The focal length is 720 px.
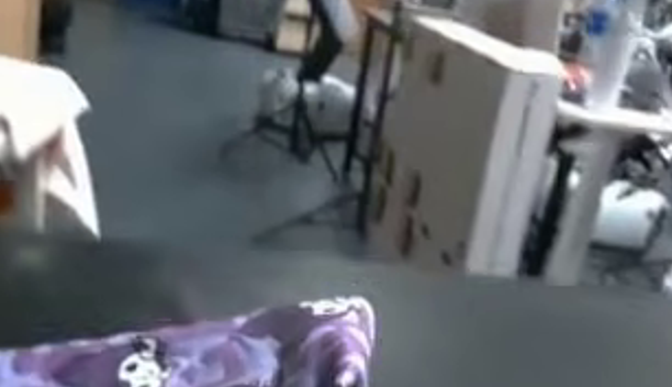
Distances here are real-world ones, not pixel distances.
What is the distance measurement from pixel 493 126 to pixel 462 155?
15.1 centimetres

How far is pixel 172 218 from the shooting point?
8.457ft

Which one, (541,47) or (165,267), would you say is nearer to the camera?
(165,267)

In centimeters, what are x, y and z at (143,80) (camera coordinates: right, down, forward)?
(-117.0, -68.1, 439.4)

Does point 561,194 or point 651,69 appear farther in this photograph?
point 651,69

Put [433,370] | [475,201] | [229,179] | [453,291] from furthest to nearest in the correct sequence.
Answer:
[229,179], [475,201], [453,291], [433,370]

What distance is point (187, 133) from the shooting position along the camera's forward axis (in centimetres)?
355.7

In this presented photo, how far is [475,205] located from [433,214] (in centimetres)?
22.4

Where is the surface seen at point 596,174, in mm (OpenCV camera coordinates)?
(570, -39, 1604)

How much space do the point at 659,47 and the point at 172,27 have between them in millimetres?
4321

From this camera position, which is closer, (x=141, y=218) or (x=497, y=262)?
(x=497, y=262)

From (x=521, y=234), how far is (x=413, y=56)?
1.953ft

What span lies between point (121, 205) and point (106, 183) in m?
0.224

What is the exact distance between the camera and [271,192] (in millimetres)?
2978

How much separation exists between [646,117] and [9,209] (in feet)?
3.947

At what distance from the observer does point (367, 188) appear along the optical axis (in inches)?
94.57

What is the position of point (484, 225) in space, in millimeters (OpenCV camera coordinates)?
(286, 63, 1406)

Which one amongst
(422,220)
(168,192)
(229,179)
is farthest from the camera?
(229,179)

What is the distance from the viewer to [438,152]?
1612 mm

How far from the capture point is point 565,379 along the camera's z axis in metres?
0.511

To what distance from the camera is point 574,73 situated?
5.123ft

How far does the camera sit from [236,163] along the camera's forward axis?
3257 millimetres

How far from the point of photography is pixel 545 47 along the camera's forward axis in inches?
96.95
